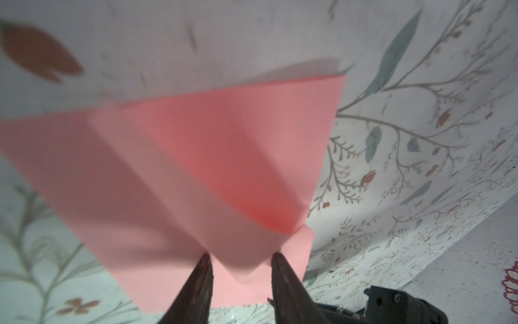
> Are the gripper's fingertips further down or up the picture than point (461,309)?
Up
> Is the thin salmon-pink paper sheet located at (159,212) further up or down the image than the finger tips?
Up
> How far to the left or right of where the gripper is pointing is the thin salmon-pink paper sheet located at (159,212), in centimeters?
Left by 3.0 centimeters
